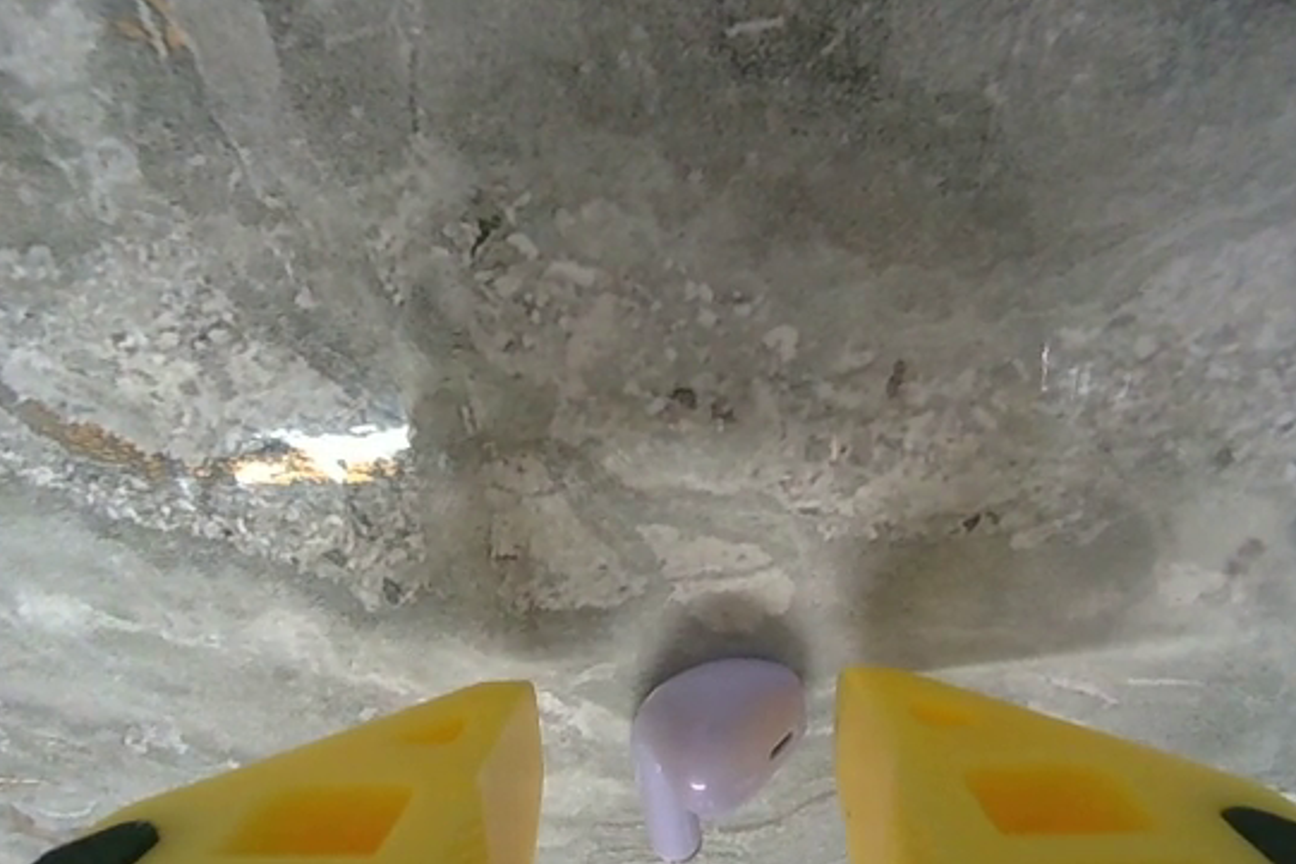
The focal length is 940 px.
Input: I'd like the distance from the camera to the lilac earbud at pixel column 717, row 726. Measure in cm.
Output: Estimated at 9.0 centimetres.
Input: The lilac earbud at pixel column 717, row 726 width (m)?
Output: Just about 0.013 metres.
